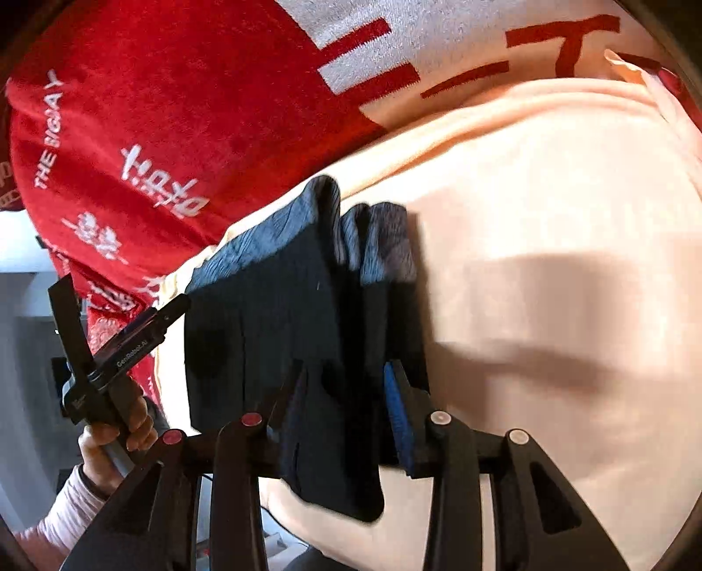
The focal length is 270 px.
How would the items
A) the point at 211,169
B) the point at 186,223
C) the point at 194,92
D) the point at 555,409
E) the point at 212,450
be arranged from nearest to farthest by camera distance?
1. the point at 212,450
2. the point at 555,409
3. the point at 194,92
4. the point at 211,169
5. the point at 186,223

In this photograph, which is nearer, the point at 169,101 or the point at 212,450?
the point at 212,450

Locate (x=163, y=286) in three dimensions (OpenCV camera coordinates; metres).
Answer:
(-0.465, -0.030, 0.579)

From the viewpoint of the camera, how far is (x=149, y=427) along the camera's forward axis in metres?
0.19

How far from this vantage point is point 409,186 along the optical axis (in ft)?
0.62

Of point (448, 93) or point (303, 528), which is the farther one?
point (303, 528)

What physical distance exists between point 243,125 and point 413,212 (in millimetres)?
152

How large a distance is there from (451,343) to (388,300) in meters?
0.05

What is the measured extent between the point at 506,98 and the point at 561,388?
0.20 m

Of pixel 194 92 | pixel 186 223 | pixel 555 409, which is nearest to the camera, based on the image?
pixel 555 409

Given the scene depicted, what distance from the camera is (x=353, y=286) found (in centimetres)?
14.9

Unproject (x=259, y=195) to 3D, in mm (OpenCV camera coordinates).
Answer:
(-97, -117, 283)

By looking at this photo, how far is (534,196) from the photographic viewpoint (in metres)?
0.13

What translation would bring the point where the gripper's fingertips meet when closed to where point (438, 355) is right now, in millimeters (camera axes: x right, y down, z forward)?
(59, 1, 36)

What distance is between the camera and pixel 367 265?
148 mm

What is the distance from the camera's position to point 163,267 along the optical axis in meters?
0.52

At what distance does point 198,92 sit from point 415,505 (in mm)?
353

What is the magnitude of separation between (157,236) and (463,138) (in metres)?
0.49

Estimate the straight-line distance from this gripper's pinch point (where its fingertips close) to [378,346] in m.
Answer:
0.02

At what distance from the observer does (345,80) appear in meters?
0.13

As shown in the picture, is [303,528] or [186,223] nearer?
[303,528]

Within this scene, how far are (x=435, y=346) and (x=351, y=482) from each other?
99 millimetres

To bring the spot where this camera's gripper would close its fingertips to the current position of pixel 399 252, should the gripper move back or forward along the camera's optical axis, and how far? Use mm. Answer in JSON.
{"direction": "forward", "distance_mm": 27}

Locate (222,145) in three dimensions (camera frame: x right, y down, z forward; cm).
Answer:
(-10.9, -13.6, 19.4)

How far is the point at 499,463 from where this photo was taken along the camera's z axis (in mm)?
57

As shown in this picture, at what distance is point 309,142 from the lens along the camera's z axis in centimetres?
20.1

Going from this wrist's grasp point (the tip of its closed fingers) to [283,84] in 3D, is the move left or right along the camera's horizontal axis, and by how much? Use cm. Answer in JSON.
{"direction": "left", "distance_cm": 4.3}
